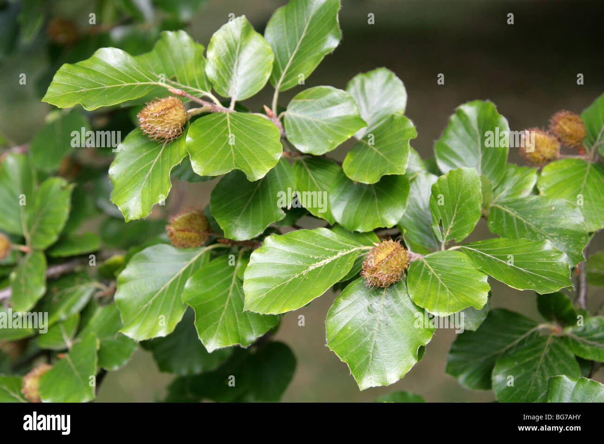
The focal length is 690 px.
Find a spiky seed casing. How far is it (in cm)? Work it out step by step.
Pixel: (384, 264)
Opposite edges: (366, 284), (402, 246)
Size in pixels = √((402 - 366)² + (284 - 246)²) = 52 px
Physical size ≈ 2.3 cm
Distance from the camera = focal length × physical size / size in pixels = 690 × 2.3 / 52 = 30.5 cm
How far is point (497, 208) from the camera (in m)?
0.342
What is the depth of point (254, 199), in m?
0.325
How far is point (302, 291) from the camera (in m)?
0.287
